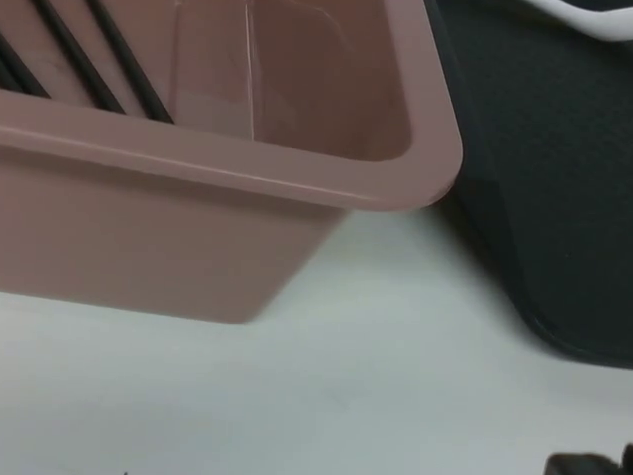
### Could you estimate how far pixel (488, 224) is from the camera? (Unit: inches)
Maybe 13.8 inches.

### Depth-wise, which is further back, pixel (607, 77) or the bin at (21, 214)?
Pixel (607, 77) lies farther out.

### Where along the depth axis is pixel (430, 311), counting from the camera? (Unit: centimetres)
Approximately 32.6 centimetres.

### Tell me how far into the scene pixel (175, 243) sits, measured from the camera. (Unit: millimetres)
I'd estimate 245 millimetres.

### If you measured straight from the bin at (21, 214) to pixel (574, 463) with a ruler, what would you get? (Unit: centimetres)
I'd say 16.6 centimetres.

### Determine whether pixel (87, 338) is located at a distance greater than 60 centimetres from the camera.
no

